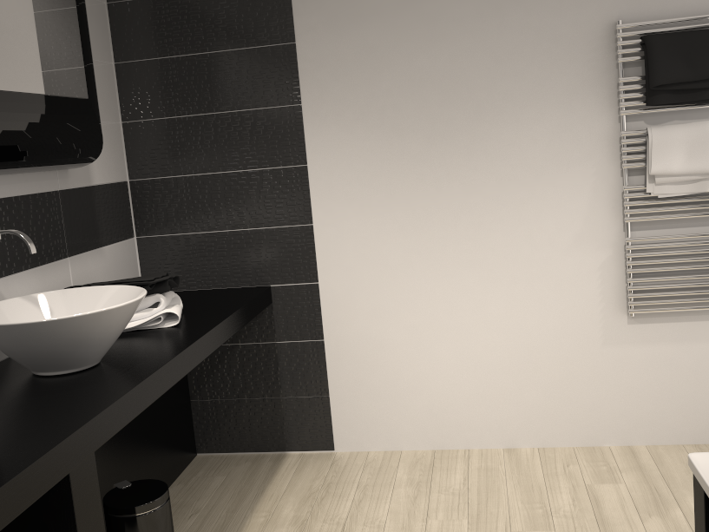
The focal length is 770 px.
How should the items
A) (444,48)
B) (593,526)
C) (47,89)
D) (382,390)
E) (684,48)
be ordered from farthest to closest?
(382,390), (444,48), (684,48), (593,526), (47,89)

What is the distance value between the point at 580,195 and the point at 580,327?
0.60 m

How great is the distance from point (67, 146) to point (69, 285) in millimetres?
642

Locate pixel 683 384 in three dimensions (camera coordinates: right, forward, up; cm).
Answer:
(148, 349, -53)

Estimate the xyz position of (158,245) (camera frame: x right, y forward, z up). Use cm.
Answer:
(-96, 375, 10)

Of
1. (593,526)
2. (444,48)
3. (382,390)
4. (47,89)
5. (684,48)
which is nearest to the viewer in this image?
(47,89)

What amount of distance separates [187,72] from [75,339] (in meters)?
1.71

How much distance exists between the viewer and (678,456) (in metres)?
3.42

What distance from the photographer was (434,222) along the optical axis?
3.53 m

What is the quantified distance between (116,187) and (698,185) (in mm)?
2598

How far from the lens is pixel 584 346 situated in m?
3.53

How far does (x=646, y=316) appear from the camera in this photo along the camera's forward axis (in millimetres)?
3462

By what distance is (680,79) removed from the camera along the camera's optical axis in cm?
314

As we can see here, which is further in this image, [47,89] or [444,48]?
[444,48]

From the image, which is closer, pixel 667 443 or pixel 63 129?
pixel 63 129

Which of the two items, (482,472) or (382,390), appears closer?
(482,472)

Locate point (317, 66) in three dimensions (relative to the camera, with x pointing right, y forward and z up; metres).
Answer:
(-0.17, 3.49, 0.91)

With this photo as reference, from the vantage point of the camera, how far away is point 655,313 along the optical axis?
345cm

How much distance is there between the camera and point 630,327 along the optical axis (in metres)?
3.48

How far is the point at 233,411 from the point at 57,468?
6.73ft

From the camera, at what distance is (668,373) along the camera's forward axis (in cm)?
349

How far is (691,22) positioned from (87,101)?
8.15ft

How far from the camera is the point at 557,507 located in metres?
3.06
